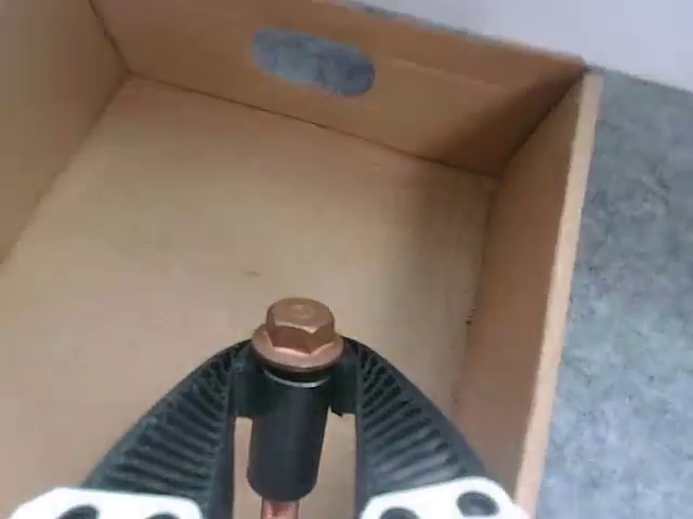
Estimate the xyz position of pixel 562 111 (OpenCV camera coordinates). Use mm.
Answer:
(72, -45, 160)

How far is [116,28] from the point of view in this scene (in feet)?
0.673

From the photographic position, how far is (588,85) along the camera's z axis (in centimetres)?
15.0

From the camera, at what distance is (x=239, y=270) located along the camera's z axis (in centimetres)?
20.0

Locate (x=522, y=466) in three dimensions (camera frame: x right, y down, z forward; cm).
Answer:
(4.3, 5.0, 11.6)

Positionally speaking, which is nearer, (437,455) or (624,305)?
(437,455)

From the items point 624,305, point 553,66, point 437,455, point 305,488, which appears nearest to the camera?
point 437,455

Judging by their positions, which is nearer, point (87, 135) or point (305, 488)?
point (305, 488)

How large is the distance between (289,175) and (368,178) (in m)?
0.034

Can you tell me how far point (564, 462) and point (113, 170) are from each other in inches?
8.25

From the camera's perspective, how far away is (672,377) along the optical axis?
186 mm

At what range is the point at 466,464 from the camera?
84 millimetres

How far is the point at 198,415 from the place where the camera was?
0.305ft

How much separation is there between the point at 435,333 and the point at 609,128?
12.8 centimetres

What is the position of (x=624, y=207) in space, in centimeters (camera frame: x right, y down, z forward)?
(12.1, -1.9, 21.0)

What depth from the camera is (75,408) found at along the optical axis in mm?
180

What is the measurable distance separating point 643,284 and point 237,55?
188mm

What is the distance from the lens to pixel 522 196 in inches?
6.87

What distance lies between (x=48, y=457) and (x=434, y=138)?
188 mm

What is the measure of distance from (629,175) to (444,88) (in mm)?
99

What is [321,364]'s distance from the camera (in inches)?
4.21

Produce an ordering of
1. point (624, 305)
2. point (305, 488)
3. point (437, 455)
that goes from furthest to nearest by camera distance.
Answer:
point (624, 305)
point (305, 488)
point (437, 455)

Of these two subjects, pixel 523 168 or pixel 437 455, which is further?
pixel 523 168
